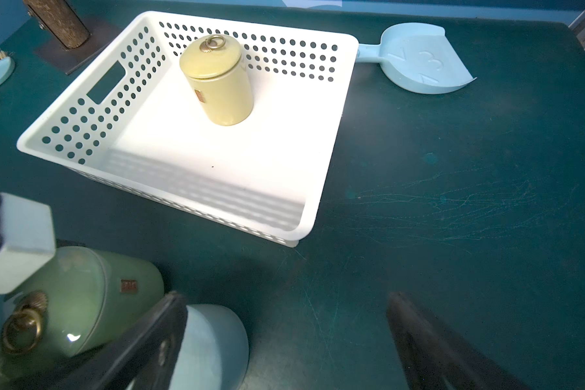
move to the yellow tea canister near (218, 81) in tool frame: left by 8 centimetres, up by 8 centimetres, forward by 23 centimetres
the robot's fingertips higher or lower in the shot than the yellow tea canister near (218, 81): lower
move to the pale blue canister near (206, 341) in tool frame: left by 5 centimetres, down by 7 centimetres, forward by 3 centimetres
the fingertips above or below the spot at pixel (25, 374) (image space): above
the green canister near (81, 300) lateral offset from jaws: left by 15 centimetres
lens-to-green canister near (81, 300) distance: 16 centimetres
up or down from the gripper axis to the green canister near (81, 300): down
